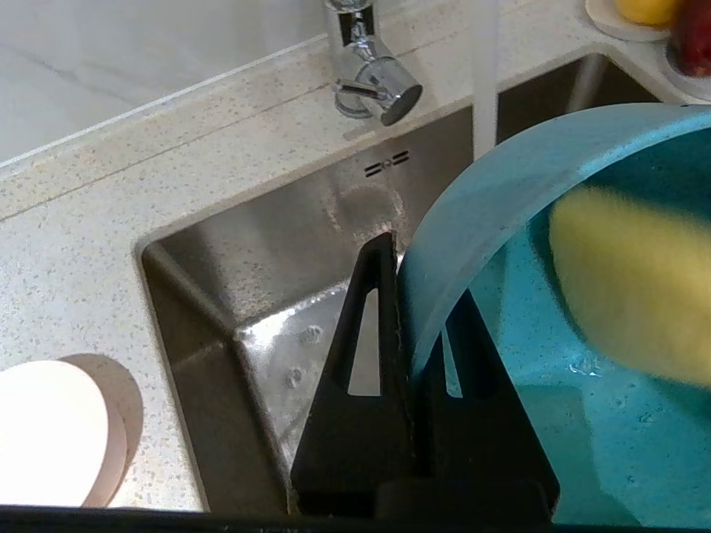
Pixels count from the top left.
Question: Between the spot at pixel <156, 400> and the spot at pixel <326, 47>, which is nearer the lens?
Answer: The spot at pixel <156, 400>

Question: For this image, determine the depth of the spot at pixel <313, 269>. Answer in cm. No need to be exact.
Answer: 58cm

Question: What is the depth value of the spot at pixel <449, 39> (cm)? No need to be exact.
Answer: 54cm

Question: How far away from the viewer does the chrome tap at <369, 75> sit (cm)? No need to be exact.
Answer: 43cm

